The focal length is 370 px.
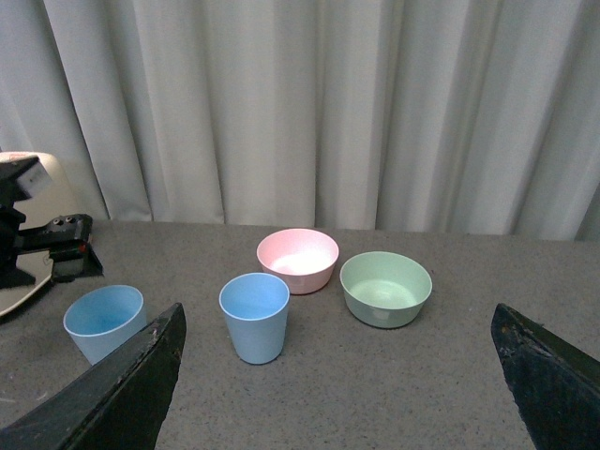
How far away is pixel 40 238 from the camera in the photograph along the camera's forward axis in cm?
34.6

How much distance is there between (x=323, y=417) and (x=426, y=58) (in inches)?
20.40

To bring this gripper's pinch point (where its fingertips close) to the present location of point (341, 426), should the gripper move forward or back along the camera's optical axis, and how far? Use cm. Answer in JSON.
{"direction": "forward", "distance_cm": 26.1}

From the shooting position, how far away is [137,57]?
575mm

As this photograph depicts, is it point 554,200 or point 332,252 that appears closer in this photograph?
point 332,252

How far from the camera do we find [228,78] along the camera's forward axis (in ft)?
1.902

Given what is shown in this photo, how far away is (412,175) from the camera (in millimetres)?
665

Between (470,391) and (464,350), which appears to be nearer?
(470,391)

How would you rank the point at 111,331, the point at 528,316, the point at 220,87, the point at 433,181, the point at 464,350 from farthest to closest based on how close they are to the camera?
the point at 433,181 → the point at 220,87 → the point at 528,316 → the point at 464,350 → the point at 111,331

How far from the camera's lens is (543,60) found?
1.755 feet

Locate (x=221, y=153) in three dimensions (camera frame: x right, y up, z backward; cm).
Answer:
(-13.7, 13.3, -65.0)

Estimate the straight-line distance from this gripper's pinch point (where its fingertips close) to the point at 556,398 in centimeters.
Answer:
5.3

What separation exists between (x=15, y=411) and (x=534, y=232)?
2.706ft

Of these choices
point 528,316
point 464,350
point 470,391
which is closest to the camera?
point 470,391

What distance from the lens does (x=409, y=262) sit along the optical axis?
52.4 cm

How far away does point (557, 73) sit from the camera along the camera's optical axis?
53.8cm

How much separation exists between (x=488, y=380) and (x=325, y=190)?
40.1cm

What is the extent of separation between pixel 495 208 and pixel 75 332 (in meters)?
0.664

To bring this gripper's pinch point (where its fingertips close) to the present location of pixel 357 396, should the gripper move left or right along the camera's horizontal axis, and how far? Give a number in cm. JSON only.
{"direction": "right", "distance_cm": 5.2}

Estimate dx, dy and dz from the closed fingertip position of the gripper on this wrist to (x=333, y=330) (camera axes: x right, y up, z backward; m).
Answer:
(0.033, -0.105, -0.371)

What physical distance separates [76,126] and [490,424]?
0.722 m

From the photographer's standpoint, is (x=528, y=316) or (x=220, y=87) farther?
(x=220, y=87)

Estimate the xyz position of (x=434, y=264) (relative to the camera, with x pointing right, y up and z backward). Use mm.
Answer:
(214, -57, -596)

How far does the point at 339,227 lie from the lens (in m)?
0.713

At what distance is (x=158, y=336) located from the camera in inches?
3.25

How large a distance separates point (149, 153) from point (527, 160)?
643mm

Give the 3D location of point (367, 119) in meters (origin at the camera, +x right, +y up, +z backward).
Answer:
(0.106, 0.174, -0.589)
